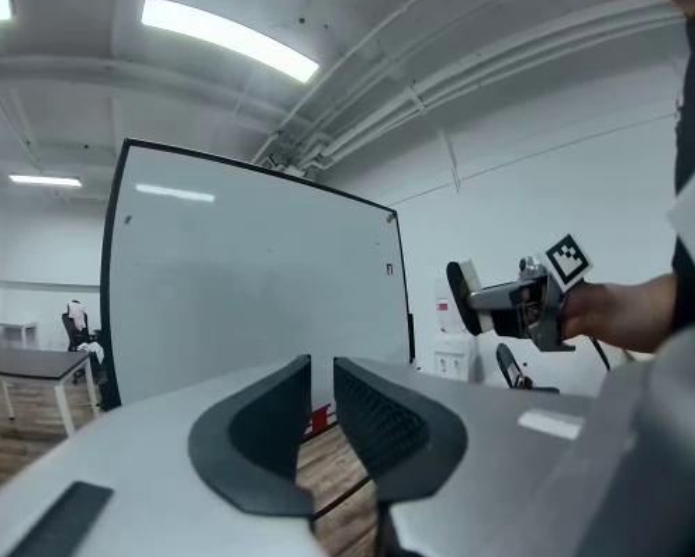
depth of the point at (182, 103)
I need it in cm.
153.3 cm
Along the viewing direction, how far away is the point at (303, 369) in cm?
10.0 cm
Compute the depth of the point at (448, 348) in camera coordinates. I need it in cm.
167.4 cm
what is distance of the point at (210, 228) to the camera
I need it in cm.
47.9 cm
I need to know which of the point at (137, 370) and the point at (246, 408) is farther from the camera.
the point at (137, 370)
